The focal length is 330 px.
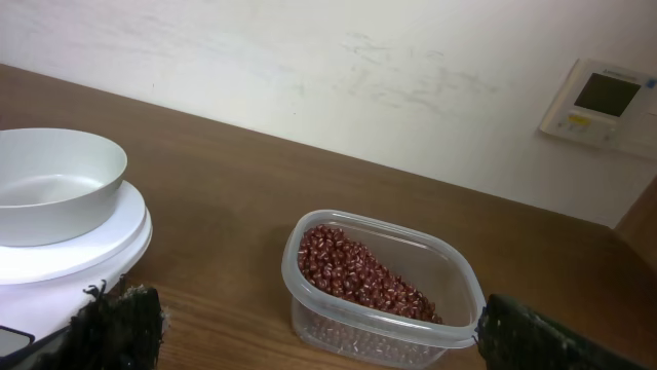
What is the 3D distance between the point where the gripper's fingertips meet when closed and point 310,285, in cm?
14.3

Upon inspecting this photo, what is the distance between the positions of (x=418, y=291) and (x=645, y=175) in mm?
590

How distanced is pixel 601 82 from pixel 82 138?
0.720 metres

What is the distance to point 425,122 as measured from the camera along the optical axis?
23.38 inches

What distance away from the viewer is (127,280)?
0.936ft

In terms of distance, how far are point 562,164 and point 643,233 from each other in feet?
0.613

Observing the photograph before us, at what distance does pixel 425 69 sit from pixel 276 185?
31.4 cm

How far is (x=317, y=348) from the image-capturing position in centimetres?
27.4

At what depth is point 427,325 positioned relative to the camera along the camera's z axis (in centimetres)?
23.0

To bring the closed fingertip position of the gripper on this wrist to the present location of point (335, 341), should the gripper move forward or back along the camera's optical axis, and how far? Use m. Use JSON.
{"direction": "forward", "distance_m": 0.166}

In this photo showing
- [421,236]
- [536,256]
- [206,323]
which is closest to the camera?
[206,323]

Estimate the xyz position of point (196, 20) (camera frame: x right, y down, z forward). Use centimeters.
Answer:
(-21.4, -27.2, 54.9)

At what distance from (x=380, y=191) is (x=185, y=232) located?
1.005ft

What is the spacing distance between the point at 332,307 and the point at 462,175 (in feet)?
1.605

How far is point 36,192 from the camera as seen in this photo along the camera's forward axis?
28.7 centimetres

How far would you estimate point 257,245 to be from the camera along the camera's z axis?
363 mm

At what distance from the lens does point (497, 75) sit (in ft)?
1.797

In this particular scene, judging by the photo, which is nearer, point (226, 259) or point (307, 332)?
point (307, 332)

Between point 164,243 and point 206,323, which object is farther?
point 164,243

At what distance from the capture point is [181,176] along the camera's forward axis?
44.1 cm

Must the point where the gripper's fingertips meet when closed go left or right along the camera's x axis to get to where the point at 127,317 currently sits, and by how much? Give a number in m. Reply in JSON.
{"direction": "left", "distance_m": 0.047}

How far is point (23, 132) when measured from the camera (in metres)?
0.287

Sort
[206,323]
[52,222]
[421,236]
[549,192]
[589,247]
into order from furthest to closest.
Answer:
[549,192] > [589,247] > [421,236] > [206,323] > [52,222]

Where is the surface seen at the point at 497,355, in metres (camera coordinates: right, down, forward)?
(0.045, 0.045, 0.086)

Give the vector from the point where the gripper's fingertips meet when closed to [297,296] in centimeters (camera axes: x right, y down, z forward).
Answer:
(-2.0, 4.4, 13.7)

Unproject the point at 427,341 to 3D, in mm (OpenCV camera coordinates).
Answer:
(71, 110, 230)

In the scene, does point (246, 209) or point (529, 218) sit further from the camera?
point (529, 218)
